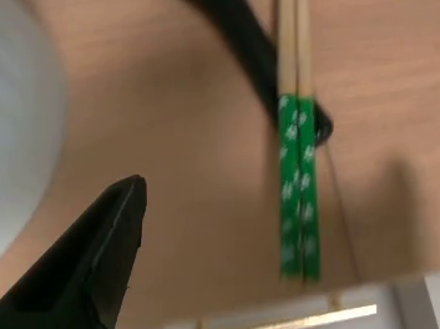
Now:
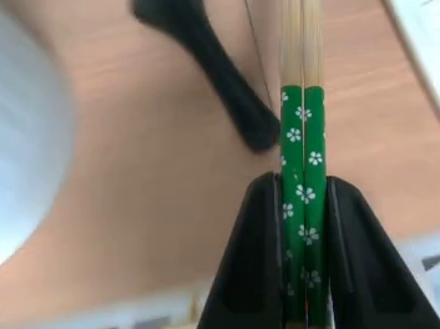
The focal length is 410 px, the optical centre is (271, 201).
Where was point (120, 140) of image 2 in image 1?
[124, 127]
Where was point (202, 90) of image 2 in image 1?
[228, 69]
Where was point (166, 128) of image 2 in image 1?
[183, 115]
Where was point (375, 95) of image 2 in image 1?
out of view
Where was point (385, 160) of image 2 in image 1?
out of view
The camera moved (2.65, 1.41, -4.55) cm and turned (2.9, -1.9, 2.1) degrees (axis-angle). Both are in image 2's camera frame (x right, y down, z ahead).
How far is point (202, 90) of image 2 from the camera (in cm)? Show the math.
Match in image 1: (228, 69)
Lens distortion: small
With the camera's turn undone = (228, 69) rotated by (-2.9, 1.9, -2.1) degrees = (238, 93)
Shift in x = 238 - 202 = 36 px
Pixels from centre = 238 - 271 = -33 px
Depth = (focal length * move right - pixels from centre * move ahead) / shift = (410 * 2.65 - (-33) * (-4.55)) / 36 = (1086.5 - 150.15) / 36 = 936.35 / 36 = 26.0 cm
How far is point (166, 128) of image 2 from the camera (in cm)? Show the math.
Match in image 1: (183, 115)
Lens distortion: small
With the camera's turn undone = (183, 115) rotated by (-2.9, 1.9, -2.1) degrees = (195, 140)
Shift in x = 195 - 166 = 29 px
Pixels from centre = 195 - 271 = -76 px
Depth = (focal length * move right - pixels from centre * move ahead) / shift = (410 * 2.65 - (-76) * (-4.55)) / 29 = (1086.5 - 345.8) / 29 = 740.7 / 29 = 25.5 cm
